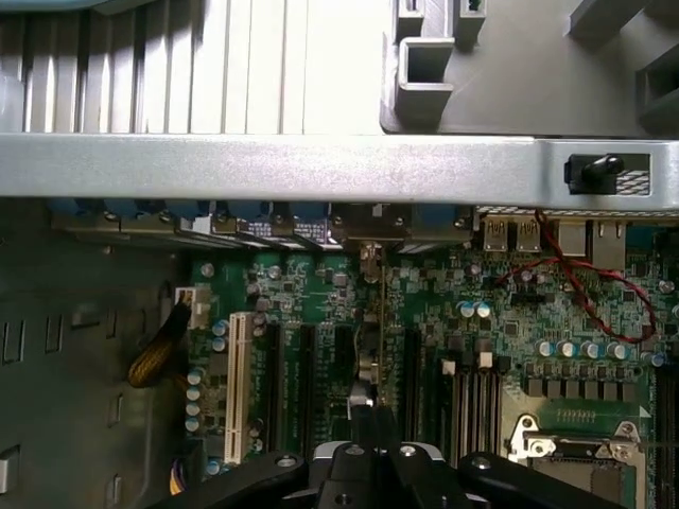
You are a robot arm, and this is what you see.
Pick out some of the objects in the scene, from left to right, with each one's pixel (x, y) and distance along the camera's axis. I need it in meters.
- black cable bundle: [157, 360]; 0.189 m
- green motherboard: [463, 357]; 0.230 m

